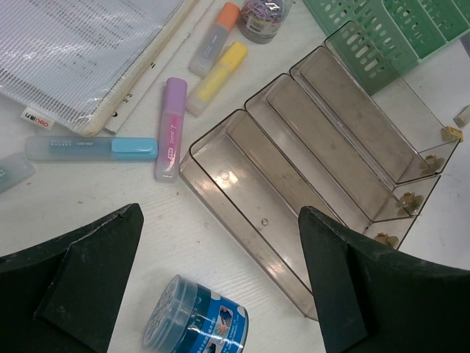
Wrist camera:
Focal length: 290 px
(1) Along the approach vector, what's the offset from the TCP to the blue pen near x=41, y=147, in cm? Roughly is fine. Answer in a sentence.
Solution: The blue pen near x=41, y=147 lies ahead of the gripper tips, along the gripper axis, by 11 centimetres.
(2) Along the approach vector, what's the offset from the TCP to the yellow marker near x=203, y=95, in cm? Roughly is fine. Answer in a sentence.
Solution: The yellow marker near x=203, y=95 lies ahead of the gripper tips, along the gripper axis, by 21 centimetres.
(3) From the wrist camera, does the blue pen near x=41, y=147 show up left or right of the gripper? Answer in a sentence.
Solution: The blue pen near x=41, y=147 lies to the gripper's left.
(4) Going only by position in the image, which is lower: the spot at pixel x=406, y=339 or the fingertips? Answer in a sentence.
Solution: The spot at pixel x=406, y=339 is lower in the image.
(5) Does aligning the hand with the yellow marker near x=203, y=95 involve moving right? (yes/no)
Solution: no
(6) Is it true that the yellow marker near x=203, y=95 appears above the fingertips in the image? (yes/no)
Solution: Yes.
